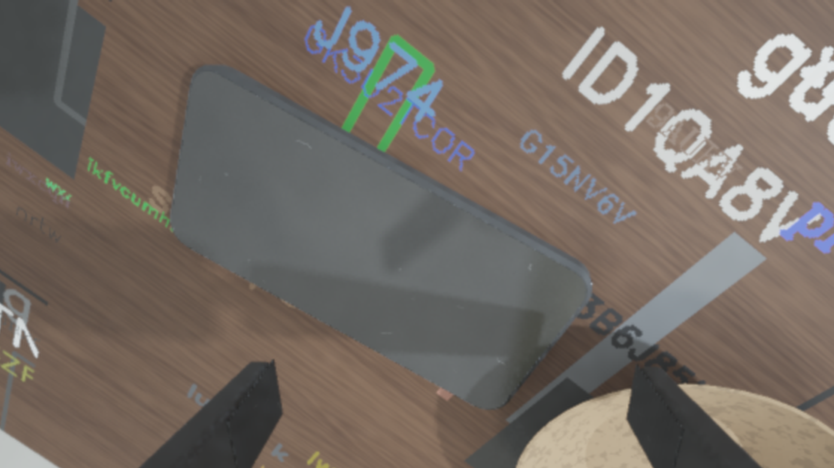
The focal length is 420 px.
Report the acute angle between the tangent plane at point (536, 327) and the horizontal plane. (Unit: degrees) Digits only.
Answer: 0
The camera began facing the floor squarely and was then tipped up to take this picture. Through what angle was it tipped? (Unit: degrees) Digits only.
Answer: 26
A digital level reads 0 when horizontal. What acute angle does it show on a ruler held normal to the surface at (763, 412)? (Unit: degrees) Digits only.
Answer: 49
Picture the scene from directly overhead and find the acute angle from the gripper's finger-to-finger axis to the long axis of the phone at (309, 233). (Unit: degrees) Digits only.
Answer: 26
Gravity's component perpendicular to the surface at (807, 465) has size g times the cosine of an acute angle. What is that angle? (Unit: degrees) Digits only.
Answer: 40
